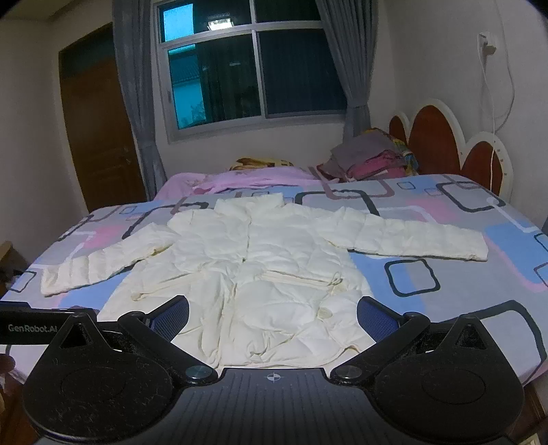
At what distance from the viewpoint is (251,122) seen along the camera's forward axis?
2071 mm

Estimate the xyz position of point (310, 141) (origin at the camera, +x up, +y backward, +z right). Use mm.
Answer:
(837, -2135, 313)

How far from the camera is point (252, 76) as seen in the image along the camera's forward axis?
1900 mm

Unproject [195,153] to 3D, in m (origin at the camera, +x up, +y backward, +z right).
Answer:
(0.744, -2.134, -0.719)

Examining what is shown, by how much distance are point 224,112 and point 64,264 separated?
190.2 cm

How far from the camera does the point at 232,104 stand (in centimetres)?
201.9

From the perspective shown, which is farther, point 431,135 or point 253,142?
point 253,142

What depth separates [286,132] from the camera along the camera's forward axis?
2.098 meters

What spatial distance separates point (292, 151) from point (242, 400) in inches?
89.27

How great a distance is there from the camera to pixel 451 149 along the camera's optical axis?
122.3 cm

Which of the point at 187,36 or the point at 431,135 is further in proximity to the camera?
the point at 187,36

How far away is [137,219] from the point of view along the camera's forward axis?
0.844 metres

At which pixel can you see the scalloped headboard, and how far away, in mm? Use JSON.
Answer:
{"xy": [438, 136], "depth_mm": 1333}

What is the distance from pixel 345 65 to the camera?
174.2 cm

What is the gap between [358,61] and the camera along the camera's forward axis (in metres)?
1.721

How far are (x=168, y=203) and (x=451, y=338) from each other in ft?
3.398

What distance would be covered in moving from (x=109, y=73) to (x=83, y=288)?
7.449ft

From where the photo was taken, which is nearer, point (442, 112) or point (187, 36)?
point (442, 112)

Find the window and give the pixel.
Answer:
[253,68]
